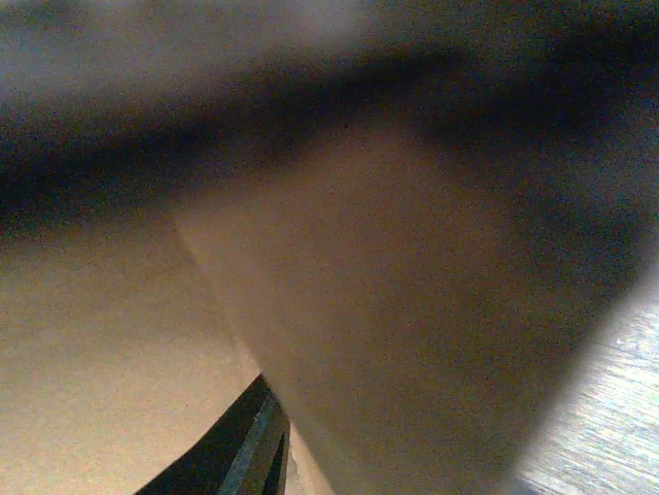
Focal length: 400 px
i need the depth for the point at <32, 440>
Answer in centimeters. Round it. 18 centimeters.
What's the depth to the point at <322, 243>? Answer in centimeters. Round it. 24 centimeters.
How much distance separates the camera from the point at <258, 428>? Answer in centimeters. Round it. 7 centimeters.
Depth of the point at <76, 343> from the viewer? Answer in centimeters. Round it. 20 centimeters.
Estimate the distance that separates the point at <30, 416> and the point at <76, 343>. Answer in centimeters. Round it. 4 centimeters.
